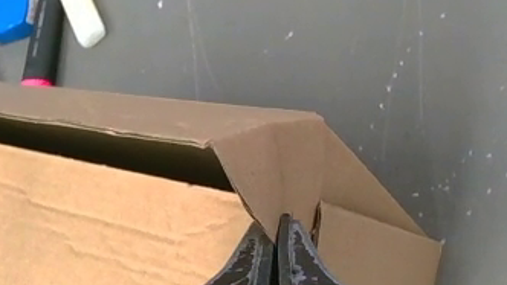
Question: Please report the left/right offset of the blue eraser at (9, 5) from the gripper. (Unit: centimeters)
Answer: left 22.4 cm

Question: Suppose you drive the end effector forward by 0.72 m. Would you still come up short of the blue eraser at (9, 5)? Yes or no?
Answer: no

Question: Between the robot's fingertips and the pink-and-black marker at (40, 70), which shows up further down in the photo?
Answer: the robot's fingertips

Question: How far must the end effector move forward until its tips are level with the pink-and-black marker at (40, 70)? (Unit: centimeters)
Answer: 26.5 cm

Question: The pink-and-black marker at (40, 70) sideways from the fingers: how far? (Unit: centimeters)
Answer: left 19.1 cm

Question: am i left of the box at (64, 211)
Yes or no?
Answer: no

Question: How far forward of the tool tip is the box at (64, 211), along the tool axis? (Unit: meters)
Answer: 0.034 m

